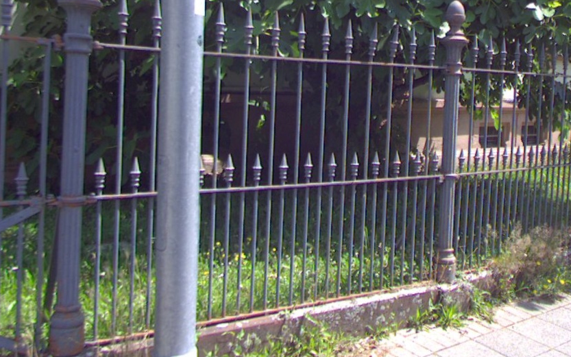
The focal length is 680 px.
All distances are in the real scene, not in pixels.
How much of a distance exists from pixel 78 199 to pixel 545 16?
3646 millimetres

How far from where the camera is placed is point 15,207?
16.1 feet

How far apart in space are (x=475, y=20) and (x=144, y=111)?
3022mm

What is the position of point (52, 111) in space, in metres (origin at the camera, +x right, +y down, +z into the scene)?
(-2.10, -0.60, 6.30)

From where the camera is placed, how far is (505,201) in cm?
585

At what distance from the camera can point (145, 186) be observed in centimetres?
673

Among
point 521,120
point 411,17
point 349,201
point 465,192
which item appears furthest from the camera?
point 521,120

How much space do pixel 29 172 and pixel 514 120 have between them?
8.06 meters

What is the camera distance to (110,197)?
5.70 m

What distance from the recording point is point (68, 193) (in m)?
5.76

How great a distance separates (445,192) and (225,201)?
6.50 feet

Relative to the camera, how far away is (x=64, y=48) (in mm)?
5891

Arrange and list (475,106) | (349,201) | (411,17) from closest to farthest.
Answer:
(411,17)
(349,201)
(475,106)

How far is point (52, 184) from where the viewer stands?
6.34 metres

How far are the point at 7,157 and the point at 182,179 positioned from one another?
13.6 feet

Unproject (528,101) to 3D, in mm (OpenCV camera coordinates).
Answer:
(2683, -811, 7290)

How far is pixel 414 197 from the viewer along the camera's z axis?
580 cm

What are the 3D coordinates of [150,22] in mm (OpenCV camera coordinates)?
(-842, -941, 4265)

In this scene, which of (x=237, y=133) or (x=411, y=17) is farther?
(x=237, y=133)

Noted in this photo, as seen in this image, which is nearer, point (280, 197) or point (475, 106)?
point (280, 197)

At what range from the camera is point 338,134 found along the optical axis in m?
6.53

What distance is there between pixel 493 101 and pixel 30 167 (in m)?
7.41
